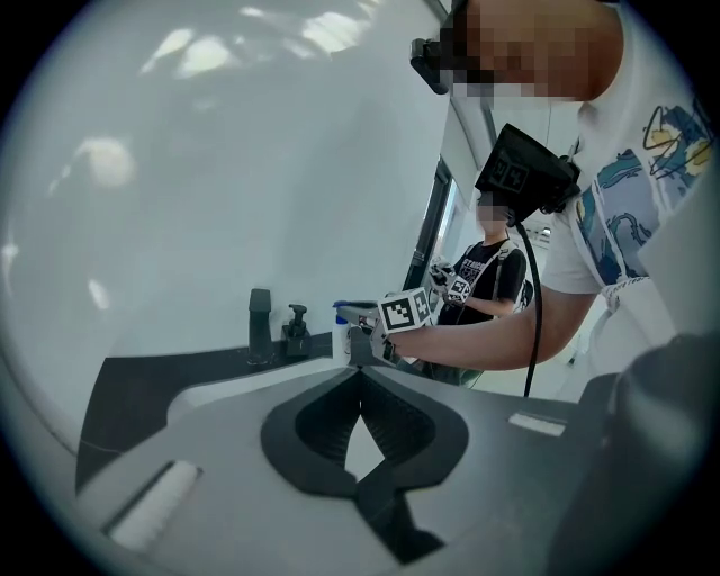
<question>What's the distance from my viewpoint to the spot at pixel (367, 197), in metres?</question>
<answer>Estimated at 0.51 metres.</answer>
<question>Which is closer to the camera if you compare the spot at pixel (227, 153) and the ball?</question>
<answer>I can't find the ball in this picture.</answer>
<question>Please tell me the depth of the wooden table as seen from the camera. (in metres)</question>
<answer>This image doesn't seem to have a wooden table in it.</answer>
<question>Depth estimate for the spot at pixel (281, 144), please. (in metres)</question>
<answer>Depth: 0.29 metres.</answer>
